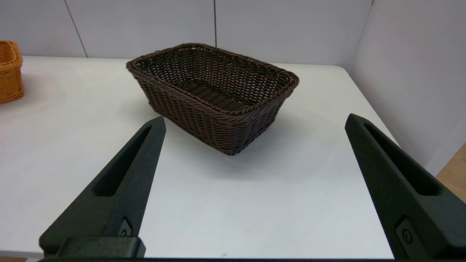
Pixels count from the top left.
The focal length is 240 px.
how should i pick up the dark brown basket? grip it gently by the rim so the woven sides don't get crushed.
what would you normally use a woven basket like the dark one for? holding and storing small items
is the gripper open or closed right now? the gripper is open, with a wide gap between its two fingers.
Please, the length of the dark brown basket at pixel (214,94)? around 28.7 centimetres
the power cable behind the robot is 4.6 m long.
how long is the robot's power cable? the power cable is 4.6 m long.
